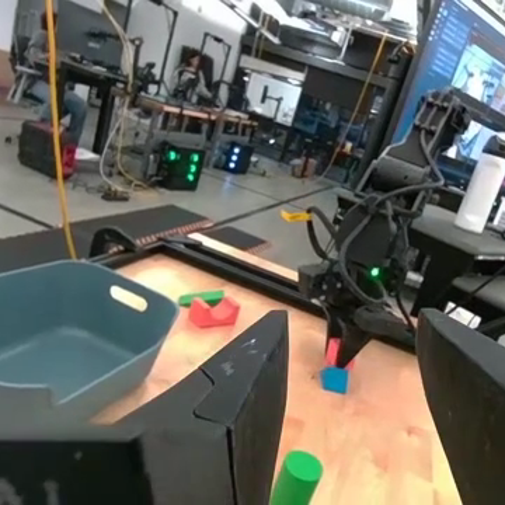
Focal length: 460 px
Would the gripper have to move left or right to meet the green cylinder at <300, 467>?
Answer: Left
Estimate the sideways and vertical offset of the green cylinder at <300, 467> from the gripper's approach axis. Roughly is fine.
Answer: 0.01 meters to the left, 0.20 meters down
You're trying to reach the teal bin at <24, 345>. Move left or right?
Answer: Left
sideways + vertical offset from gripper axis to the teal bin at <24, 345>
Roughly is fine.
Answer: 0.28 meters to the left, 0.17 meters down
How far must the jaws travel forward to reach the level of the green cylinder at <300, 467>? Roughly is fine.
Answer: Around 0.16 meters
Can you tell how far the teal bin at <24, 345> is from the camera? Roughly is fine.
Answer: Around 0.44 meters
